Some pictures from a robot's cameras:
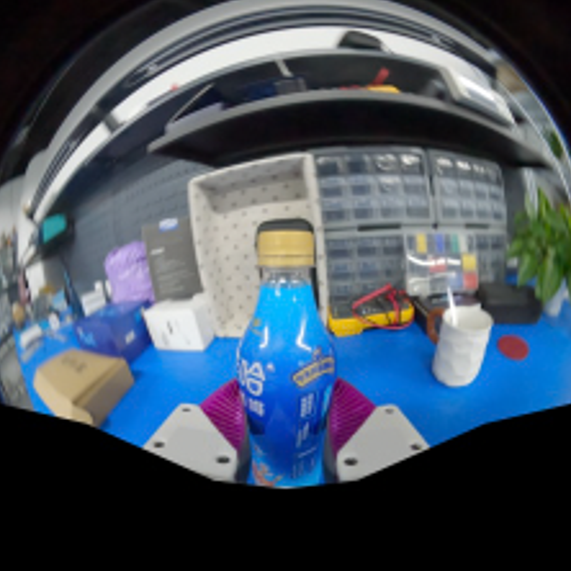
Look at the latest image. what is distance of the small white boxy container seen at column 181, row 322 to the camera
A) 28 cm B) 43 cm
B
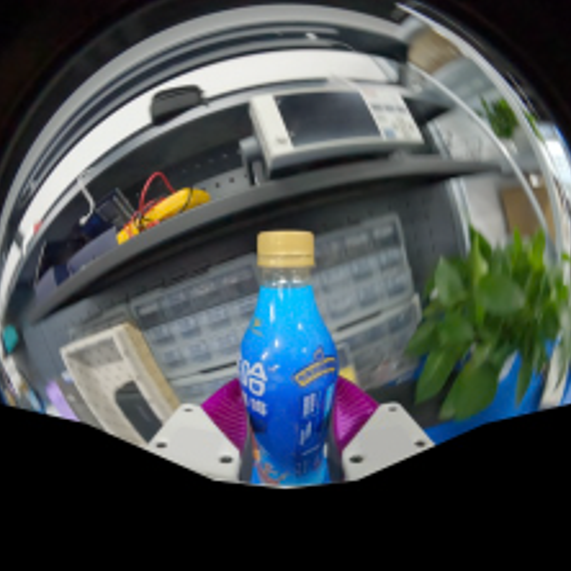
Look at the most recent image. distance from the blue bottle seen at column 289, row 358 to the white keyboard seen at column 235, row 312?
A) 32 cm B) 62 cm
A
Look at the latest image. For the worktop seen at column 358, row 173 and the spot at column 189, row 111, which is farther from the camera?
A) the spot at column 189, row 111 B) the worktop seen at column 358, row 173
A
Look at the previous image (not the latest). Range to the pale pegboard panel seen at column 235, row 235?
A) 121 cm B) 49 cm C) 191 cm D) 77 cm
B
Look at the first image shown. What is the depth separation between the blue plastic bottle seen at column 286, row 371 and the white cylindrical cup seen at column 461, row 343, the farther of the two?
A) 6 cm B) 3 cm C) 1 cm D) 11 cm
D
